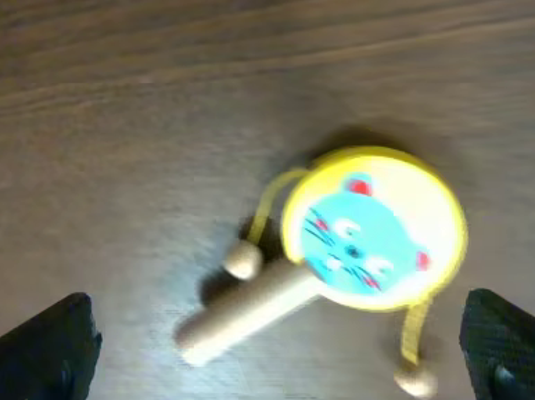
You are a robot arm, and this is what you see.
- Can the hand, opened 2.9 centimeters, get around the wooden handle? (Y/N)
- Y
